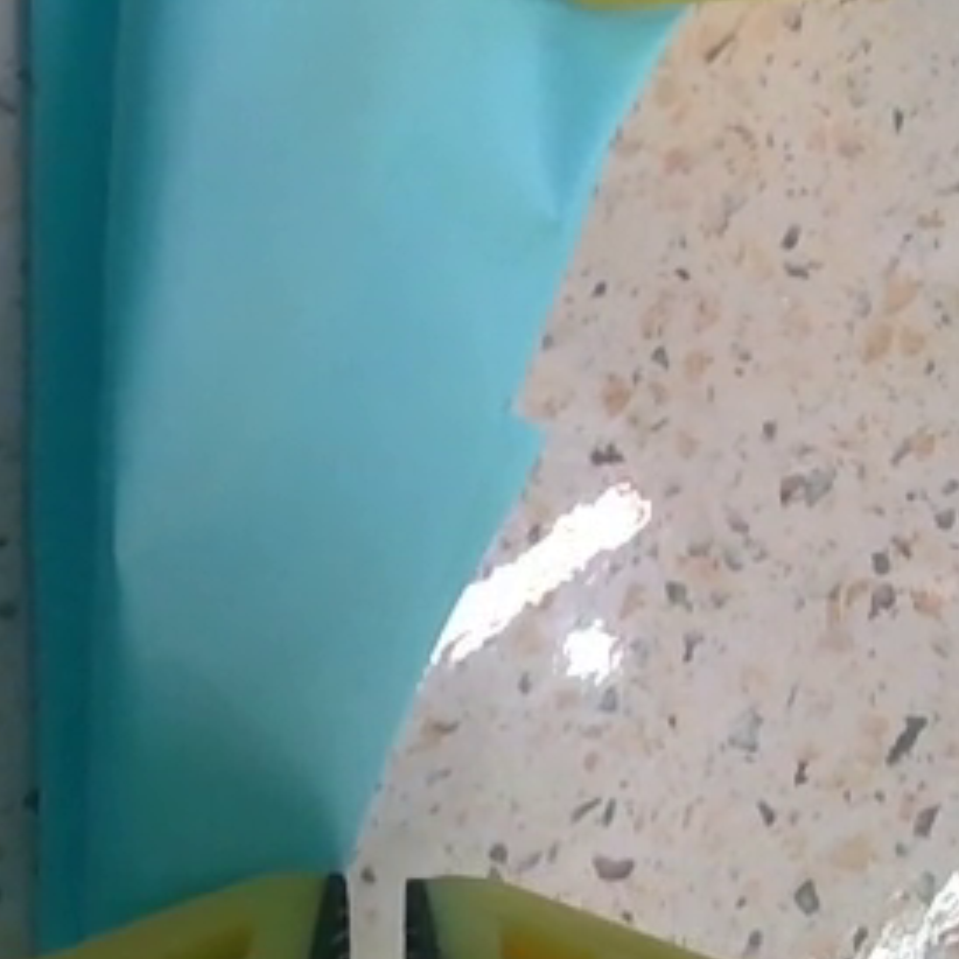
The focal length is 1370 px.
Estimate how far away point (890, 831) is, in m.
0.13
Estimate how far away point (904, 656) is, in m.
0.13
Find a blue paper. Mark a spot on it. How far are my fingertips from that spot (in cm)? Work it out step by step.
Where the fingertips would meet: at (375, 943), depth ≈ 9.3 cm
Blue paper: at (323, 113), depth ≈ 9.7 cm
Forward = object depth - fingertip depth = 9.7 - 9.3 = 0.4 cm
Right of the fingertips ≈ -0.4 cm
Down from the fingertips ≈ -5.8 cm
Straight-line distance = √(forward² + right² + down²) = √(0.4² + (-0.4)² + (-5.8)²) = 5.8 cm
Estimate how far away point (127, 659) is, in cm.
9.4
